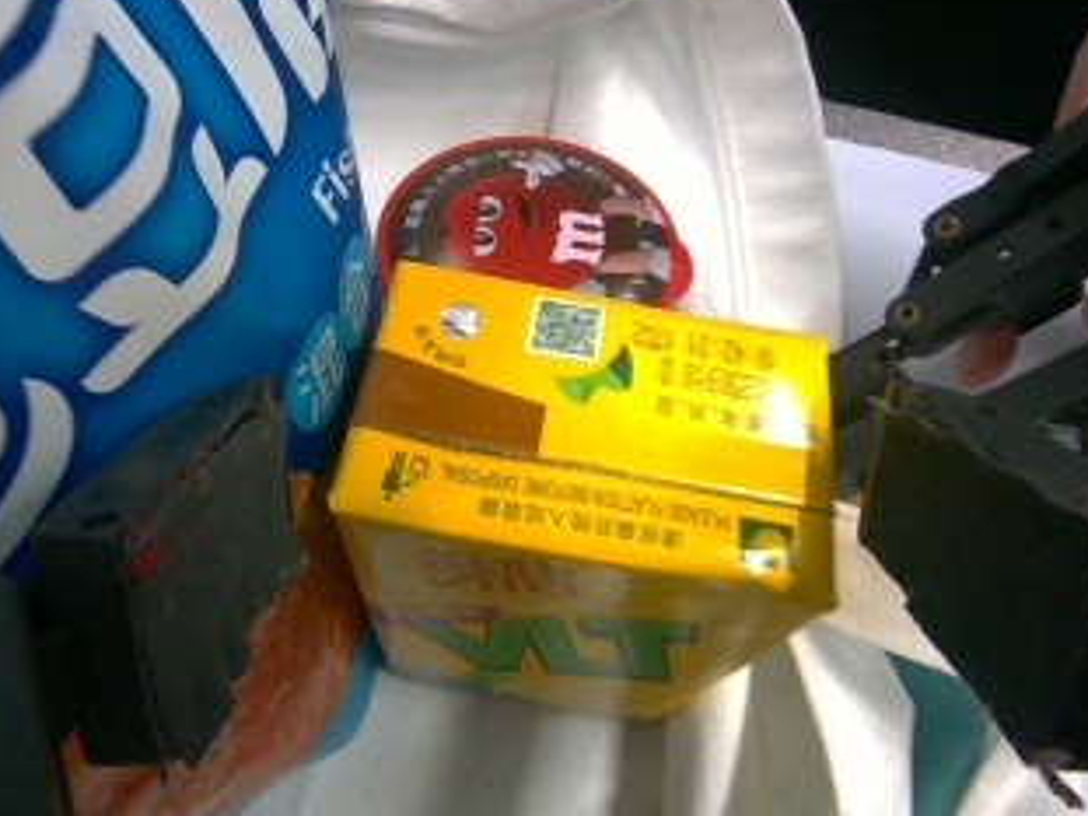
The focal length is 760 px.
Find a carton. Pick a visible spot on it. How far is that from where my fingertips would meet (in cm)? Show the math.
Where the fingertips would meet: at (572, 446), depth ≈ 11.4 cm
Carton: at (582, 492), depth ≈ 9.4 cm
Forward = object depth - fingertip depth = 9.4 - 11.4 = -2.0 cm
Right of the fingertips ≈ 0.0 cm
Down from the fingertips ≈ 0.4 cm
Straight-line distance = √(forward² + right² + down²) = √((-2.0)² + 0.0² + 0.4²) = 2.0 cm
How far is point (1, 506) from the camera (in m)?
0.06
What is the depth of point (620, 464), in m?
0.10
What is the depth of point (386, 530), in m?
0.09
